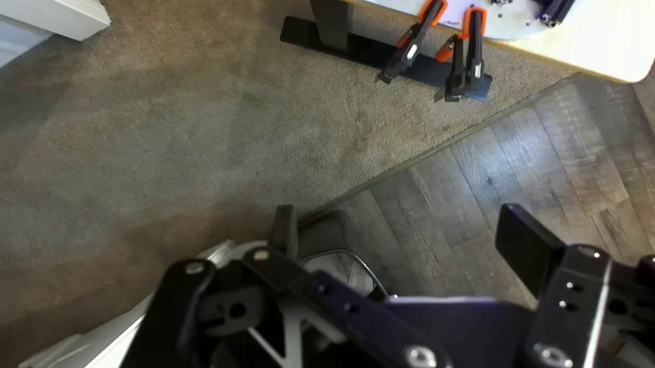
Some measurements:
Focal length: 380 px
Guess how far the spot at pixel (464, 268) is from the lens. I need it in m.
1.346 m
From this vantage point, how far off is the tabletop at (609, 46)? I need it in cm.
51.4 cm
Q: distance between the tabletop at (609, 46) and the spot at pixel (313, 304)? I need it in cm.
61.6 cm
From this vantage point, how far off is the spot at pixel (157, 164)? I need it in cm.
131.1 cm
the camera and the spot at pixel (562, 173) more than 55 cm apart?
Yes
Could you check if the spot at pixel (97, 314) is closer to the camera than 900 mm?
No
